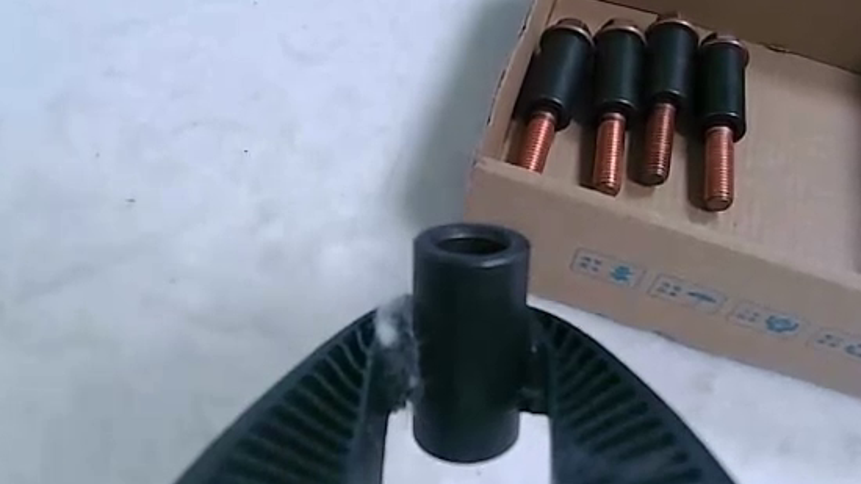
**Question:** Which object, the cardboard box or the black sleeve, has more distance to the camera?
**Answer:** the cardboard box

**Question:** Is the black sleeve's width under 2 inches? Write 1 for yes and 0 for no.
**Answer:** 1

